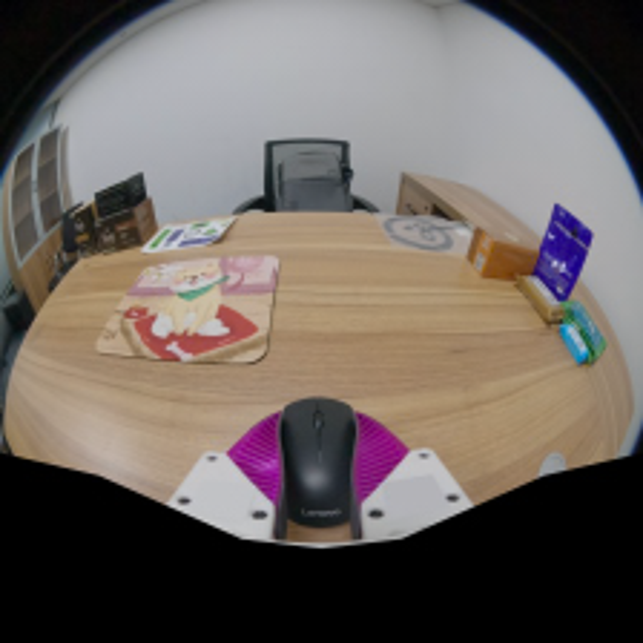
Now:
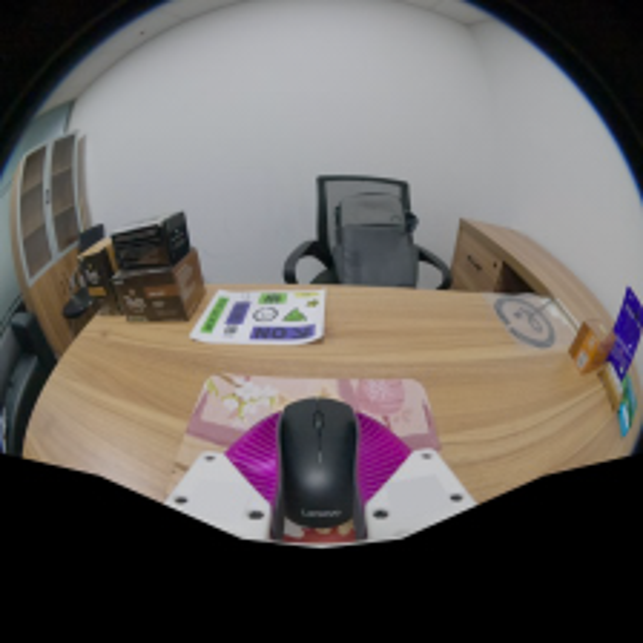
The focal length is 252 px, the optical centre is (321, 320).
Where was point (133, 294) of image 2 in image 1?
[108, 231]
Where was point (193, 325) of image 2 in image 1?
[144, 245]
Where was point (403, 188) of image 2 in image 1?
[343, 146]
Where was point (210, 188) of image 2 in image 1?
[177, 159]
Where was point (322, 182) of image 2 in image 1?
[270, 146]
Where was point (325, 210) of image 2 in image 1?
[271, 170]
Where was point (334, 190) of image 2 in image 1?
[279, 152]
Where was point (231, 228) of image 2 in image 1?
[195, 193]
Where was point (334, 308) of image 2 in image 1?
[239, 225]
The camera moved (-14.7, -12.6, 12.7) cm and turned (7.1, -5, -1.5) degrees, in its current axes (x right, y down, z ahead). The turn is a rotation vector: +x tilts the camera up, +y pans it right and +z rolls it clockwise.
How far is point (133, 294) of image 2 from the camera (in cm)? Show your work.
Match in image 1: (108, 231)
Lens distortion: too large to triangulate
Depth by eye ≈ 33.4 cm
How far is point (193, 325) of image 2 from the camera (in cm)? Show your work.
Match in image 1: (144, 245)
Lens distortion: too large to triangulate
Depth by eye ≈ 36.7 cm
